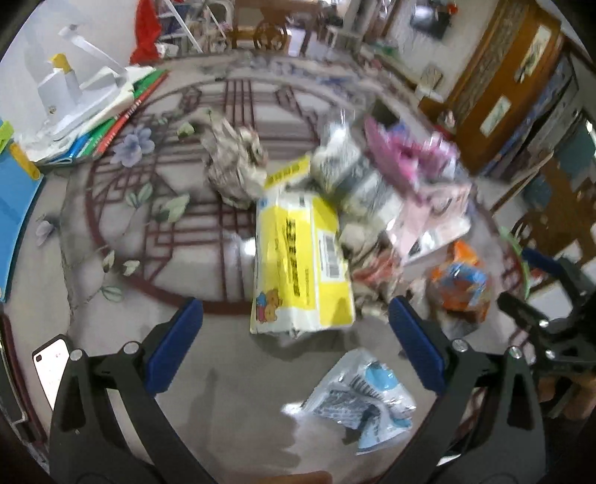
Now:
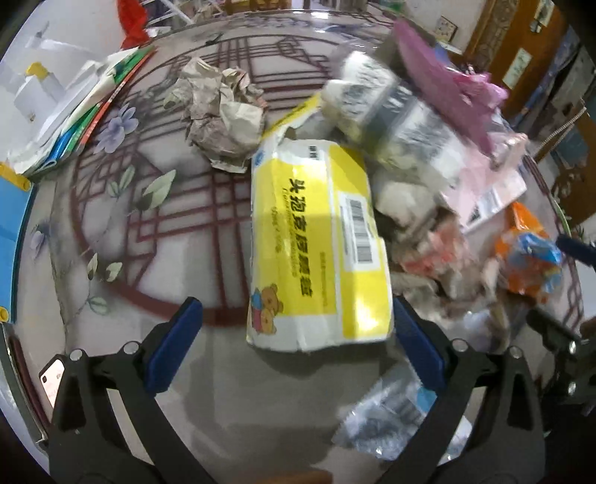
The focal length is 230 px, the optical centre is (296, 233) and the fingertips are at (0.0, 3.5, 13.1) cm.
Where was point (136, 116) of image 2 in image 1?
[152, 139]
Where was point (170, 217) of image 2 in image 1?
[184, 231]
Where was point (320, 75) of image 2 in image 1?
[309, 130]
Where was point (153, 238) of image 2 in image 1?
[169, 246]
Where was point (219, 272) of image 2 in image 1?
[223, 276]
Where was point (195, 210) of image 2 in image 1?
[205, 228]
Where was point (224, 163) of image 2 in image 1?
[232, 201]
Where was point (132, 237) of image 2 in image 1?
[150, 242]
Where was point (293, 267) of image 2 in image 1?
[289, 277]
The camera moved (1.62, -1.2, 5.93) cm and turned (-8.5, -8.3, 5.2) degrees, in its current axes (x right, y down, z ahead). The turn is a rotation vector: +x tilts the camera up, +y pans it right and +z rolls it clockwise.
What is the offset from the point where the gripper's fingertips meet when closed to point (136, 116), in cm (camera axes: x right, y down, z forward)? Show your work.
Match in image 1: (152, 139)
Lens distortion: too large to triangulate
Depth ≈ 19.8 cm
Right of the camera ≈ -19.1 cm
Down from the camera ≈ -14.0 cm
From the fingertips = (right, down, depth) − fingertips = (-19.1, -14.0, 19.8) − (0.0, 3.5, 13.1) = (-19.1, -17.5, 6.7) cm
Between the fingers? no
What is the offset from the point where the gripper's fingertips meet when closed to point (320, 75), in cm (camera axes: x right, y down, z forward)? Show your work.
Match in image 1: (309, 130)
Lens distortion: too large to triangulate
Depth ≈ 22.4 cm
Right of the camera ≈ 2.9 cm
Down from the camera ≈ -18.8 cm
From the fingertips = (right, down, depth) − fingertips = (2.9, -18.8, 22.4) − (0.0, 3.5, 13.1) = (2.9, -22.3, 9.3) cm
Between the fingers? no
